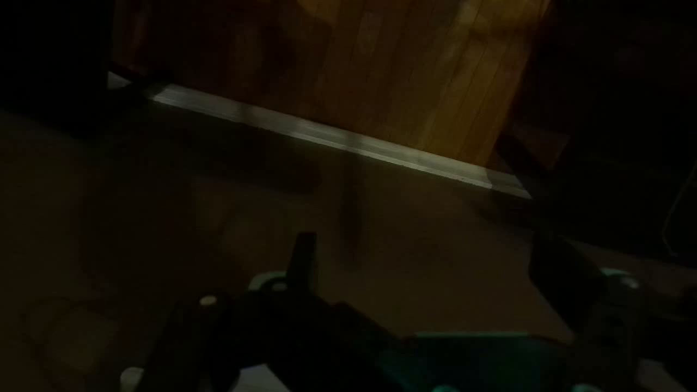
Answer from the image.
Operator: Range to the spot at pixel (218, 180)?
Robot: ~86.7 cm.
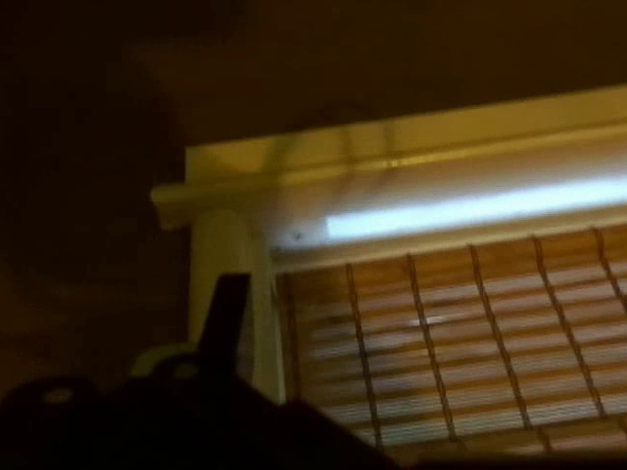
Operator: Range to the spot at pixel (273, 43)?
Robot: ~75.3 cm.
